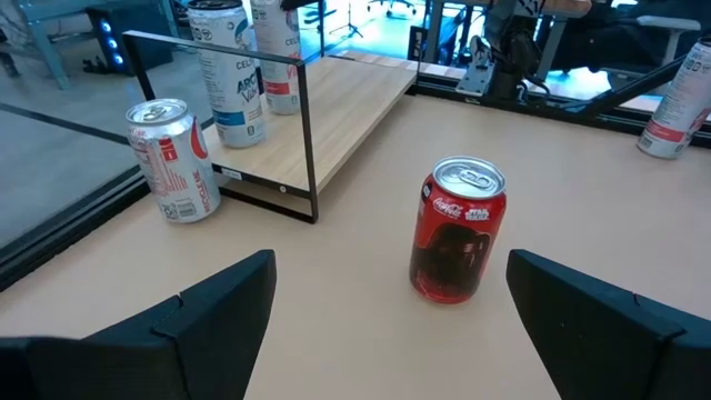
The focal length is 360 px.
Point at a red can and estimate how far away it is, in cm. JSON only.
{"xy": [458, 231], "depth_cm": 27.3}
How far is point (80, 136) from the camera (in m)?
2.533
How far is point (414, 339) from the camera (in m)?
0.313
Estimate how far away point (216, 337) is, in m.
0.072
